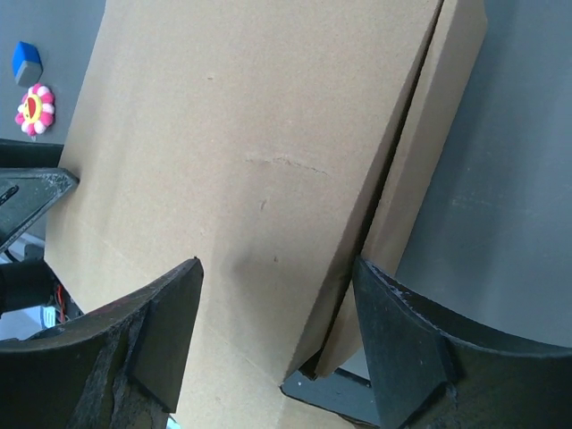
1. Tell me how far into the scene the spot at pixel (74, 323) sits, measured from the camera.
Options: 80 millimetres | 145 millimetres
80 millimetres
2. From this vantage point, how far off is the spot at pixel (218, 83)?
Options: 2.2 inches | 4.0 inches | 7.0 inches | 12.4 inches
7.0 inches
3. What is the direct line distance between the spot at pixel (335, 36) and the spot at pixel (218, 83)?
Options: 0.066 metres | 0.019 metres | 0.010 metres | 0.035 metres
0.066 metres
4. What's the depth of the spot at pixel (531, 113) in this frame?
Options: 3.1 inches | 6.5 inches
6.5 inches
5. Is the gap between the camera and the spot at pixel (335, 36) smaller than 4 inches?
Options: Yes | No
No
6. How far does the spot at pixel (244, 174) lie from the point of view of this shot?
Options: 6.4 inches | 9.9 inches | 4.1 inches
6.4 inches
